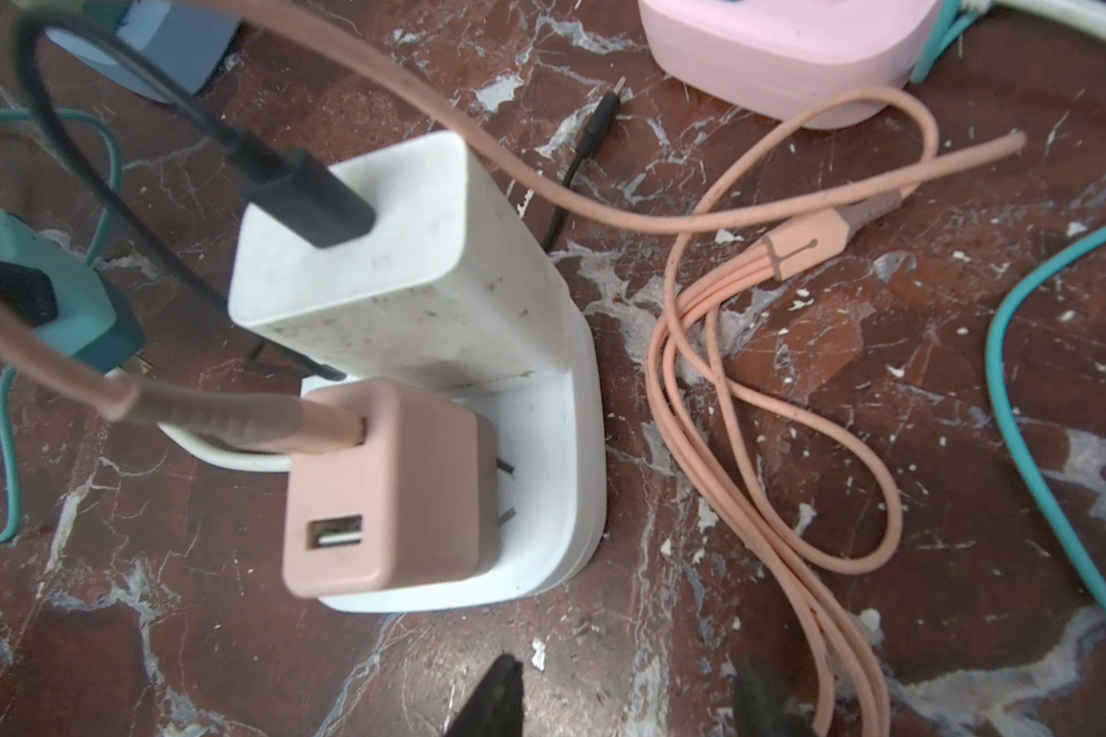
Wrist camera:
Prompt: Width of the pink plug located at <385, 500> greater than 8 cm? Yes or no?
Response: no

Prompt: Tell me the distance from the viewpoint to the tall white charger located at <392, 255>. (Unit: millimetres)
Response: 94 mm

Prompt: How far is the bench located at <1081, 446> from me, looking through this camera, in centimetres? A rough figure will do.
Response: 13 cm

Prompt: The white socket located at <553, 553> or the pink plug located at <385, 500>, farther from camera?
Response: the white socket

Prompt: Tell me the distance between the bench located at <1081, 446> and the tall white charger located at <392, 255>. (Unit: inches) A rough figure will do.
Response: 7 in

